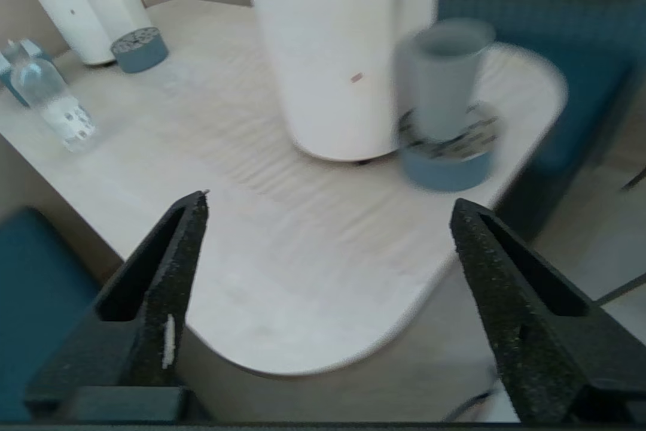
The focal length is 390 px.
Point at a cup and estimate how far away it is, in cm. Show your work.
Position in the image: (448, 46)
Endpoints: (411, 66), (473, 86)
Size in pixels = sqrt((473 - 411)^2 + (86 - 66)^2) = 65 px
True size ≈ 6.9 cm
Distance = focal length * true size / size in pixels = 390 * 6.9 / 65 = 41.4 cm
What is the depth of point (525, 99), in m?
0.563
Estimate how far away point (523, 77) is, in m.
0.601
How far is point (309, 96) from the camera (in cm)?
46.9
